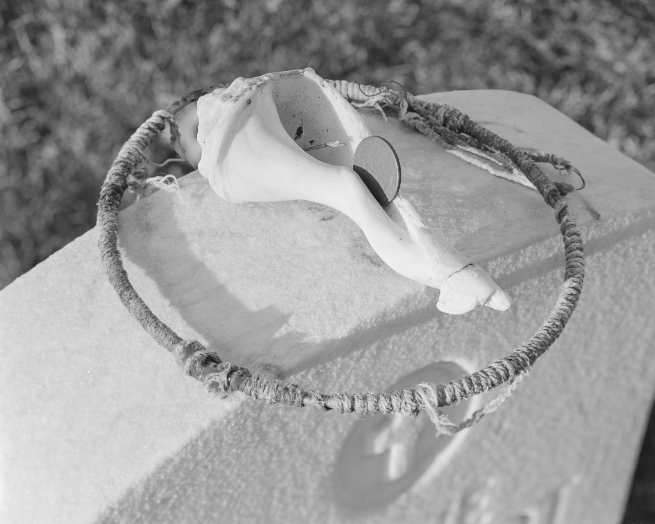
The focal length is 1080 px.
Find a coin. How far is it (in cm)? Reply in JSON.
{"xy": [378, 168], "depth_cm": 37.1}
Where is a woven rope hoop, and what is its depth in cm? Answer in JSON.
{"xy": [391, 401], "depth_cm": 36.7}
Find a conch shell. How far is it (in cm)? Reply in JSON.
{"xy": [324, 175], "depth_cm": 37.9}
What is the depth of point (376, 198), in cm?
37.6
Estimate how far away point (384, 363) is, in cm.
42.0
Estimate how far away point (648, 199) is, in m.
0.459
